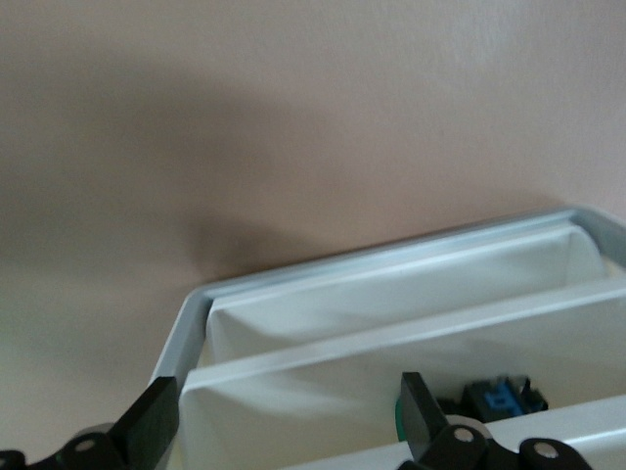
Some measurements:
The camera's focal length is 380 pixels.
Prompt: What is the depth value of the spot at (263,435)? Answer in a sentence.
Response: The estimated depth of the spot at (263,435) from the camera is 8.6 inches.

Prompt: If I'm looking through this camera, how far away is the spot at (248,219)? Answer in a sentence.
Response: Along the camera's viewing axis, the spot at (248,219) is 10.1 inches out.

Prompt: Tell which is farther away: the spot at (306,399) or the spot at (67,334). Answer in a sentence.
Response: Between the spot at (306,399) and the spot at (67,334), the greater distance from the camera belongs to the spot at (67,334).

